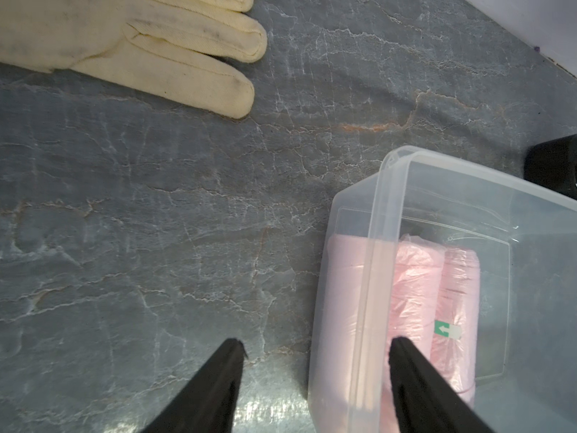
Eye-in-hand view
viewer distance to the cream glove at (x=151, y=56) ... 16.5 centimeters.
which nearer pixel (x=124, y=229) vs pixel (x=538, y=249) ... Pixel (x=124, y=229).
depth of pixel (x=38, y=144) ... 15.5 centimeters.
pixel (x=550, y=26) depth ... 30.7 centimeters.
